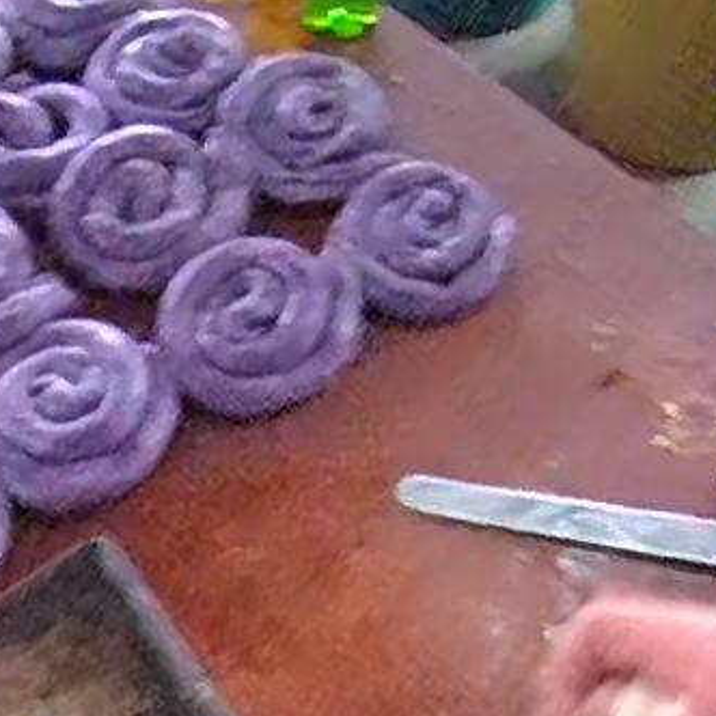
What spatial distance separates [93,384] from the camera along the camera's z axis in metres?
0.664

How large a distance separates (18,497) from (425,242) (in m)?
0.289

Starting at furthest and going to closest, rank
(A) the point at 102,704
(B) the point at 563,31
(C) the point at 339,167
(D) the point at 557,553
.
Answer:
1. (B) the point at 563,31
2. (C) the point at 339,167
3. (D) the point at 557,553
4. (A) the point at 102,704

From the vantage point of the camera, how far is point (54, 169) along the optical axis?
2.531 feet

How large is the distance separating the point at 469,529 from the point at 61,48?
0.459m

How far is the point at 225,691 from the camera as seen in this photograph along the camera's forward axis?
594 mm

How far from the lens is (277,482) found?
67.7cm

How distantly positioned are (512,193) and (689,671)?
1.662 feet

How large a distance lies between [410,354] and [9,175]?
288 mm

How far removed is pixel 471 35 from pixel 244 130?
5.362 feet

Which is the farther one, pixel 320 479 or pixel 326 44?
pixel 326 44

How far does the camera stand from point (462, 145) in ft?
2.965

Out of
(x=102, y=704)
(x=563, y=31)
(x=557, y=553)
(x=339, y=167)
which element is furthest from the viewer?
(x=563, y=31)

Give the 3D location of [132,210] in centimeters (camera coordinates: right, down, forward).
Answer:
(-14.1, -9.2, 75.3)

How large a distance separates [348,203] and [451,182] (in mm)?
66

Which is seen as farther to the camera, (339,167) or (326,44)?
(326,44)

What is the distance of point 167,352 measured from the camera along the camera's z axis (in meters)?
0.701

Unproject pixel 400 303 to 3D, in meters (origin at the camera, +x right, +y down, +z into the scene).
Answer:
(0.025, -0.033, 0.730)

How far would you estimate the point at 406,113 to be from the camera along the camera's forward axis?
2.990 ft

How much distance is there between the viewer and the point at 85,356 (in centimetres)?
67.4

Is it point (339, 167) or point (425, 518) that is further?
point (339, 167)

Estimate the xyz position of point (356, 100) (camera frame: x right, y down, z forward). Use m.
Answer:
(-0.001, -0.174, 0.820)

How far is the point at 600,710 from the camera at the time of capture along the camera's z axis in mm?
459
